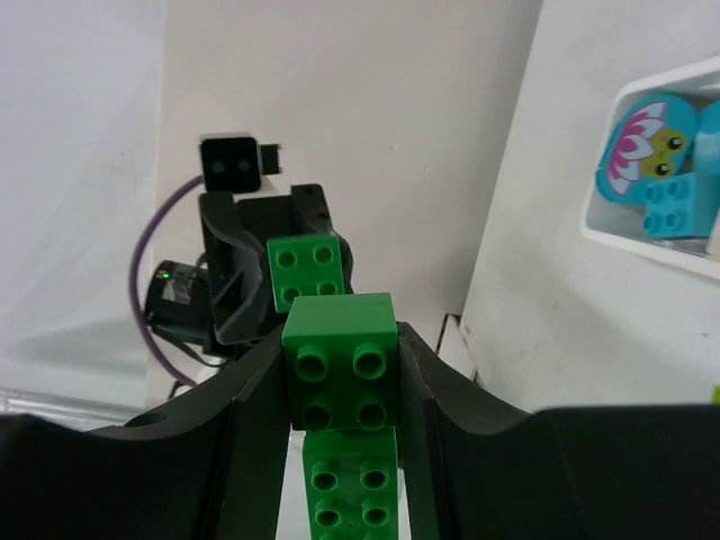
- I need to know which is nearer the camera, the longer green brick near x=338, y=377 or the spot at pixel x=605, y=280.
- the longer green brick near x=338, y=377
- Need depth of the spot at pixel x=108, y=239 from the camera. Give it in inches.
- about 32.1 in
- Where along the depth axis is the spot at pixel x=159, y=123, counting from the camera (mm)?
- about 709 mm
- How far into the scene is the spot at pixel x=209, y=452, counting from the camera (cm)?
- about 6.3 cm
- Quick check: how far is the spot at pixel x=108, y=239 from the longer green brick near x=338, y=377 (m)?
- about 0.837 m
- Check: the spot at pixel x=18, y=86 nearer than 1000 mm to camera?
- yes
